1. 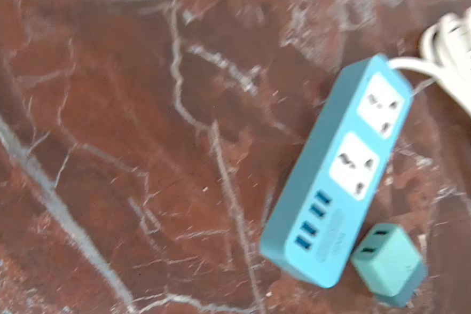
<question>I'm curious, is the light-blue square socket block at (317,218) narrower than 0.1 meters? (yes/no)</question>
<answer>yes</answer>
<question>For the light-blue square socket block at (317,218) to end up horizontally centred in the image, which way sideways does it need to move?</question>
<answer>left</answer>
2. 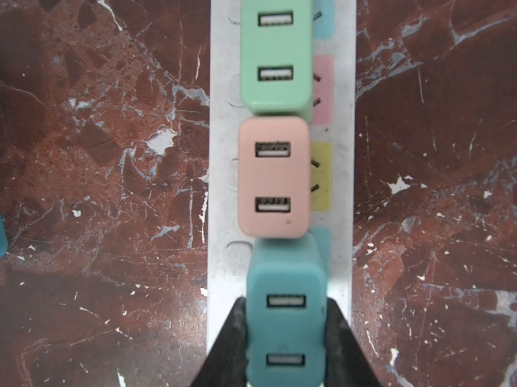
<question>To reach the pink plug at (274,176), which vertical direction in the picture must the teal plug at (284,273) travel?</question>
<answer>up</answer>
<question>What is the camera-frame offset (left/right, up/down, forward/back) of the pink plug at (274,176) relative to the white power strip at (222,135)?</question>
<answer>right: 0.030 meters, down: 0.019 meters and back: 0.050 meters</answer>
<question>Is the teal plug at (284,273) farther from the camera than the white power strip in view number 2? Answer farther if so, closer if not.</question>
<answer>closer</answer>
